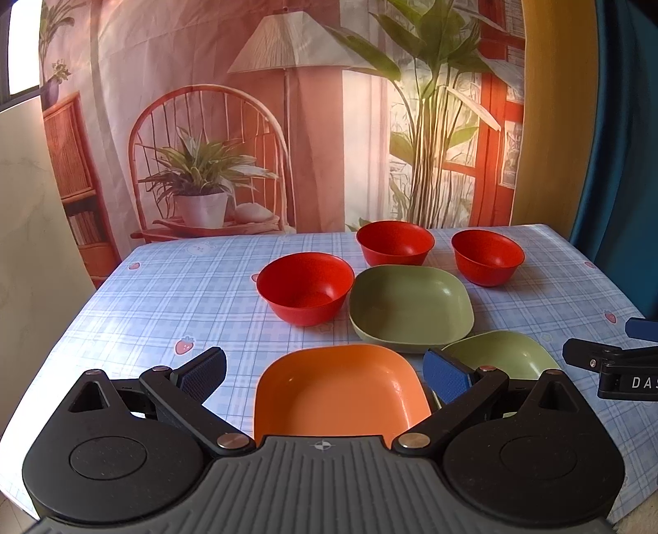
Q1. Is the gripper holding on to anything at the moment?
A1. No, its jaws are open and don't appear to be holding anything.

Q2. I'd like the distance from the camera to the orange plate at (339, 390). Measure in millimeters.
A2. 266

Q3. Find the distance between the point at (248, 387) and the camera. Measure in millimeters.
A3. 286

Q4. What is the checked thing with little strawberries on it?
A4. A tablecloth

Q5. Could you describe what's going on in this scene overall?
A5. A black gripper with open jaws faces a table covered in a blue checked cloth, with red bowls and green and orange dishes set out on it. Behind the table hangs a printed picture of a cosy room with a chair, a lamp and leafy plants, and there's a blue curtain off to the right.

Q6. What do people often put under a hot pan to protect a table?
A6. A trivet or heatproof mat

